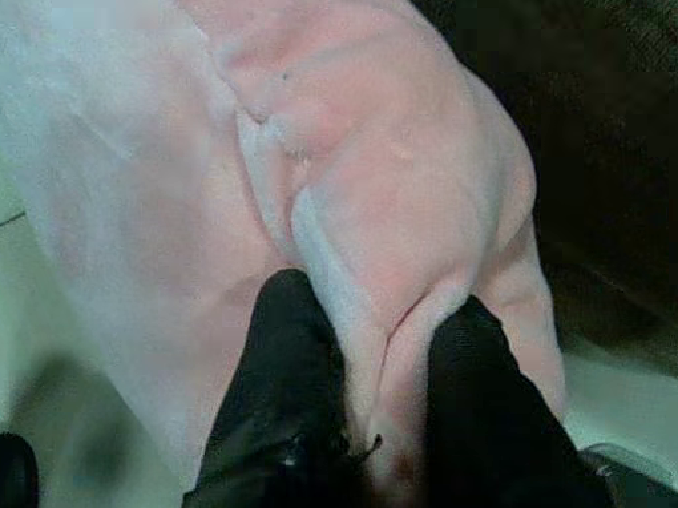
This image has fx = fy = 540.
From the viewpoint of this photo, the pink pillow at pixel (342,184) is 3.4 in away.
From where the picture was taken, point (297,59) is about 4.3 in away.
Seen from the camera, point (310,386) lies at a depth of 2.5 in.
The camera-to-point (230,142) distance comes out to 4.5 in.
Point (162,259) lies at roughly 4.7 in from the camera.
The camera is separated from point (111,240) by 5.1 in.
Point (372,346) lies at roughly 2.8 in from the camera.
